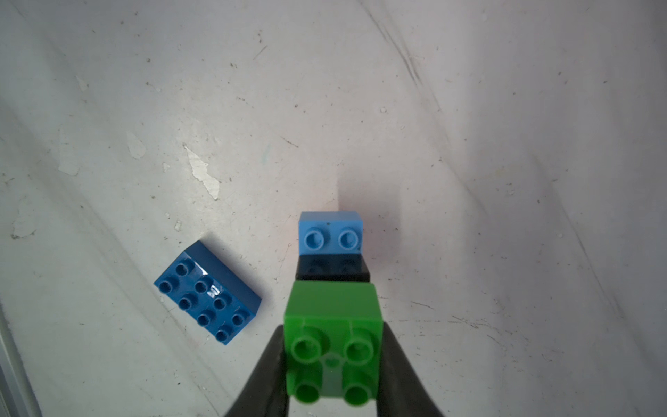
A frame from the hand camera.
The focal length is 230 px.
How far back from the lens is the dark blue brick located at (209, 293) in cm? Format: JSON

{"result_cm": 16}

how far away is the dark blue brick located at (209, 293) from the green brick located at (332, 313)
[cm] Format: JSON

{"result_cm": 12}

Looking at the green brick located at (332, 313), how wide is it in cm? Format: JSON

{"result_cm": 3}

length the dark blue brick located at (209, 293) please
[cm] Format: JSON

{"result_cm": 6}

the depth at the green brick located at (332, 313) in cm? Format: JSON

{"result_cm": 7}

